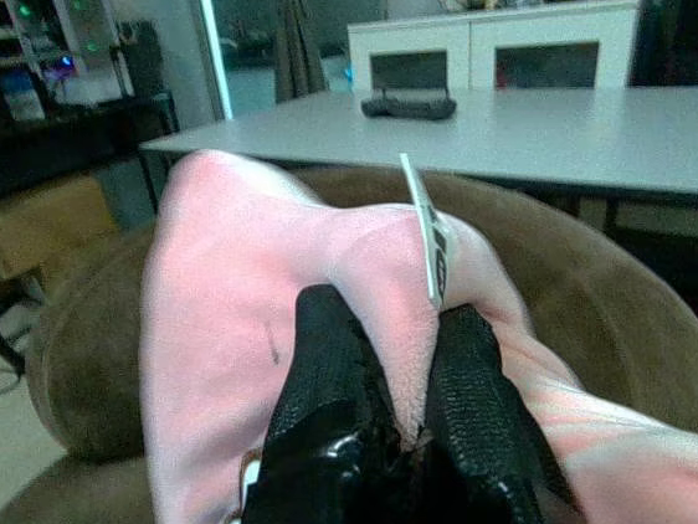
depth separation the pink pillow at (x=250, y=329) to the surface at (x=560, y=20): 98.2 centimeters
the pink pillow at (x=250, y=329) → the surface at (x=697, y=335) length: 39.2 centimeters
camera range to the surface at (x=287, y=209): 13.3 centimeters
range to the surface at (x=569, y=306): 43.4 centimeters
